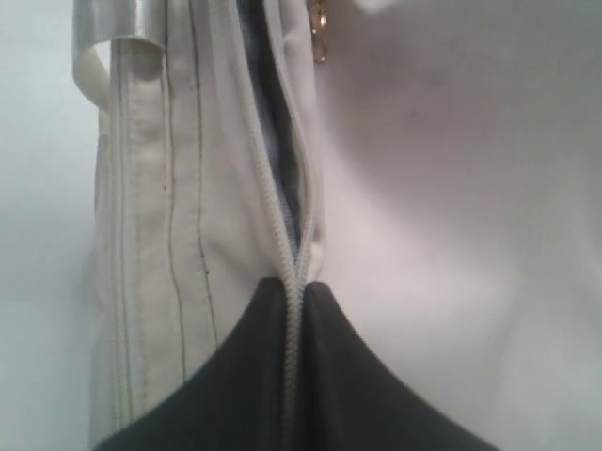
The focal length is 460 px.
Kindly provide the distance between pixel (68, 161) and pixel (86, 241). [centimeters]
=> 5.6
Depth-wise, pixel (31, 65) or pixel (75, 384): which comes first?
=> pixel (75, 384)
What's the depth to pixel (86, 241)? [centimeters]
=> 30.0
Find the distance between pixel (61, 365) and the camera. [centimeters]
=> 27.9
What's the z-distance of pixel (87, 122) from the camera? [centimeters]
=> 31.8
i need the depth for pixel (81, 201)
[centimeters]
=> 30.5
